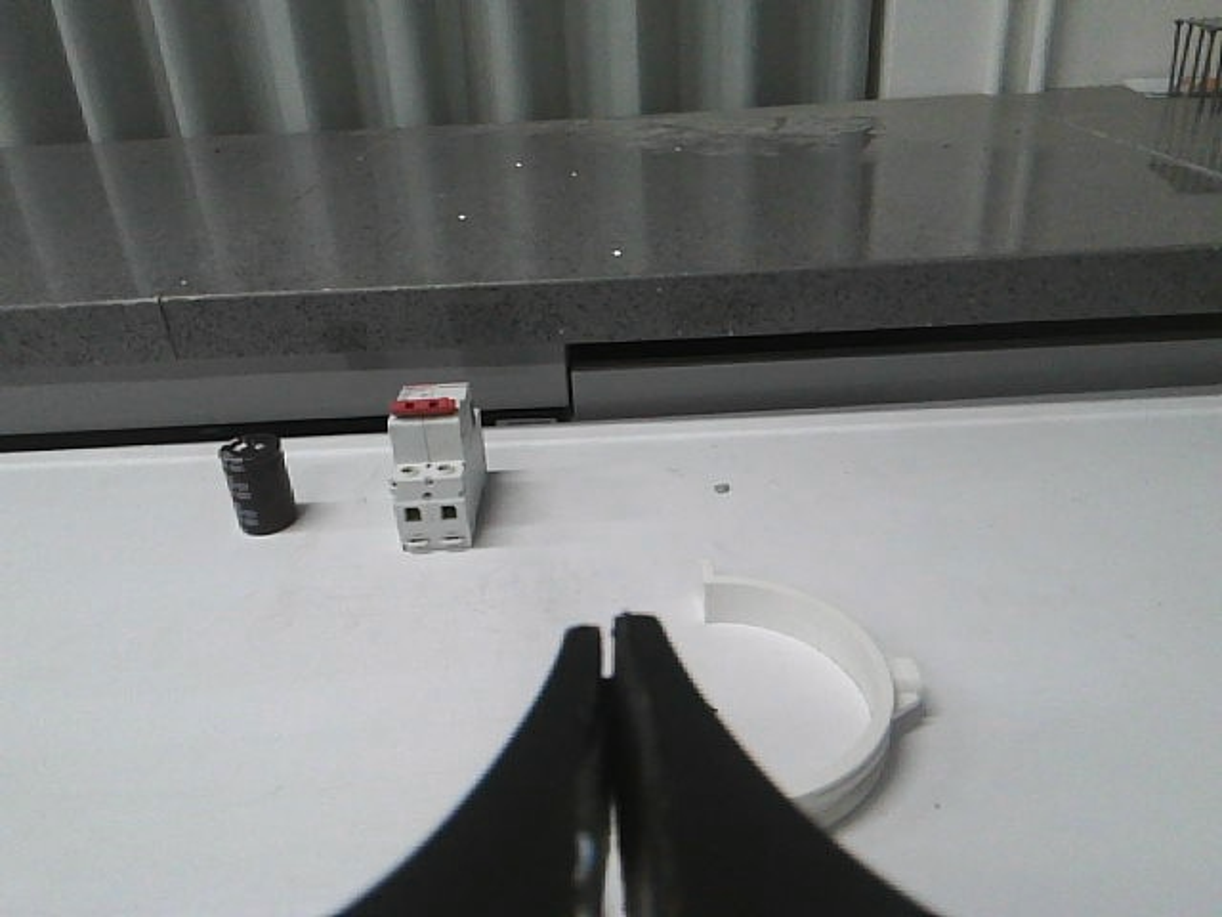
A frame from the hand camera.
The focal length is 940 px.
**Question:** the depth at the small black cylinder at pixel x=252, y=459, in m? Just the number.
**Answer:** 0.476

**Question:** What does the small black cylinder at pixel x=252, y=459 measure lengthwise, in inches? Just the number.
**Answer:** 2.0

